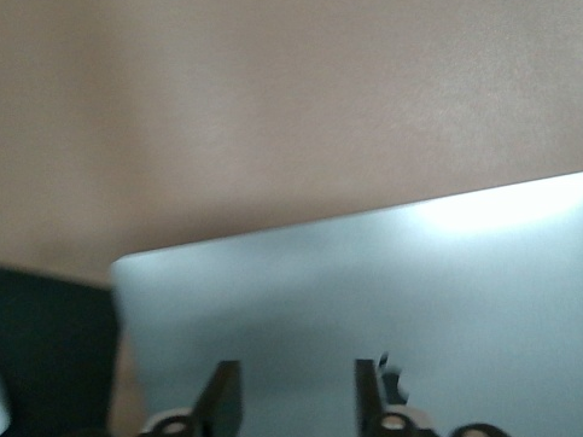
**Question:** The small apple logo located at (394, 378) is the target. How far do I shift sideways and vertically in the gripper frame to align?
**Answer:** 5.1 centimetres right / 5.1 centimetres down.

